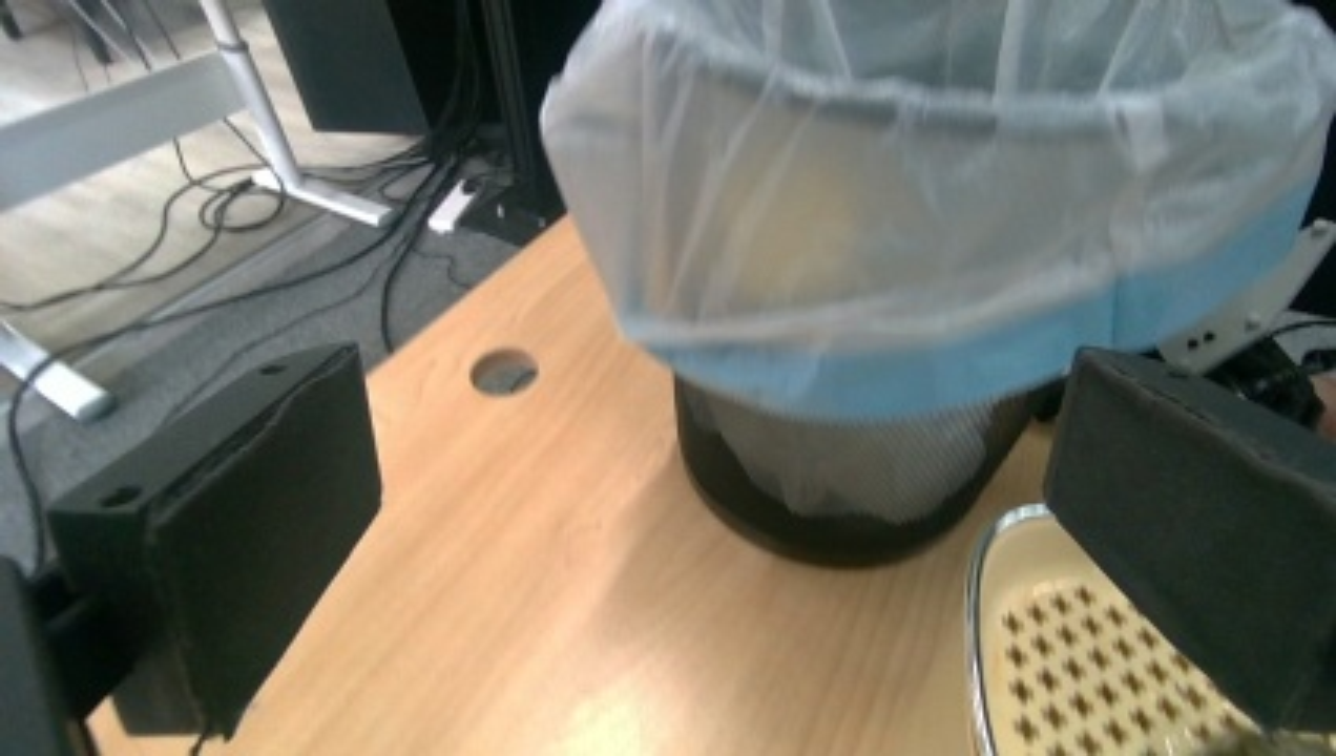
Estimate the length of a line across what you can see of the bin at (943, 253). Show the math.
True size ≈ 22.7 cm
Edge pixels: (606, 281), (1252, 281)
Size in pixels = 1252 − 606 = 646 px
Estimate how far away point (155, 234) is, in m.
1.791
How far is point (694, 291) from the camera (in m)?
0.259
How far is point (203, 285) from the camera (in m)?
1.632
